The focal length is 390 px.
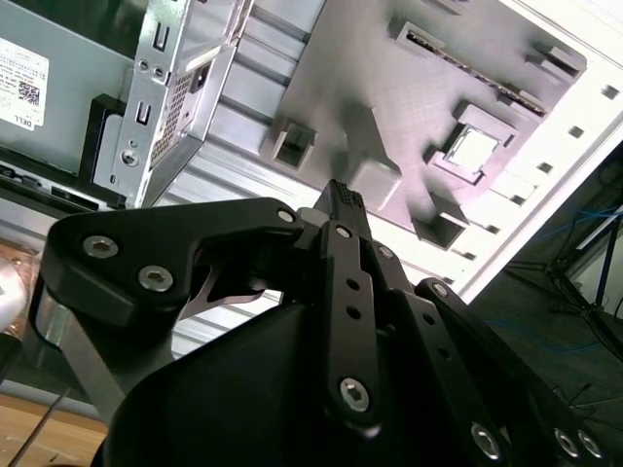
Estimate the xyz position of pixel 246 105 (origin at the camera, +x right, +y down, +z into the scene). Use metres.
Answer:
(-0.059, -0.116, 0.354)

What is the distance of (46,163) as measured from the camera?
0.218 metres

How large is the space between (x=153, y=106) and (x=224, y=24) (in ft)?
0.318

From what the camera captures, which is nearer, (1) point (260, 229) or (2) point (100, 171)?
(1) point (260, 229)

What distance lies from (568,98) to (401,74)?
0.505 ft

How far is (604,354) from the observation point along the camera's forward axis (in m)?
1.717

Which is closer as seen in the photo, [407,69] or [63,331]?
[63,331]

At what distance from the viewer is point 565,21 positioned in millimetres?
306

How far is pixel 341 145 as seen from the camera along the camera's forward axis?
36.5 centimetres

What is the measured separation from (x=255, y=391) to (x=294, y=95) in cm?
31.6

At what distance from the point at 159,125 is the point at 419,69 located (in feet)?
0.759

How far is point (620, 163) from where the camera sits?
1.225 m

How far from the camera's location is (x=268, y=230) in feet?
0.357

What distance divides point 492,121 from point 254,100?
21.3 cm

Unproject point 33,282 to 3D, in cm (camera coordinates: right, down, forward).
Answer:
(-34.3, 6.3, 47.2)

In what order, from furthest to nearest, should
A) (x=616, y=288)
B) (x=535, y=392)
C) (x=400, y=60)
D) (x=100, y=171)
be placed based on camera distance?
1. (x=616, y=288)
2. (x=400, y=60)
3. (x=100, y=171)
4. (x=535, y=392)

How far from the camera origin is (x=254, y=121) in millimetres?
362

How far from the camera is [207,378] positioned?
2.49 inches

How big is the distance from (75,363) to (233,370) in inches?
1.33

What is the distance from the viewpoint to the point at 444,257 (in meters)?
0.439

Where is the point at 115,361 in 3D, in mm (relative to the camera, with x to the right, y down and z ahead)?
(-35, 23, 69)

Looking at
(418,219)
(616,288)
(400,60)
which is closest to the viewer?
(400,60)

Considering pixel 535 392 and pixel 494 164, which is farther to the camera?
pixel 494 164
